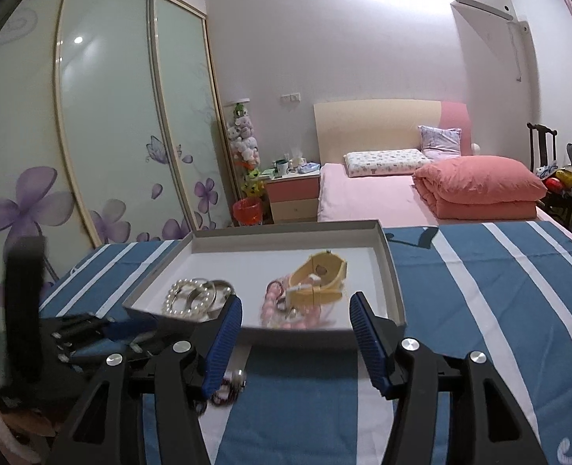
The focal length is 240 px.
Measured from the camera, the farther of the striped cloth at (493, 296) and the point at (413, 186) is the point at (413, 186).
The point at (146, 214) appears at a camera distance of 1.229 m.
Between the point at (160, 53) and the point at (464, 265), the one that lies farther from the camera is the point at (160, 53).
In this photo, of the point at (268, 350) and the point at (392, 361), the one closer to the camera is the point at (392, 361).
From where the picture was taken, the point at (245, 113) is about 1.937 m away.
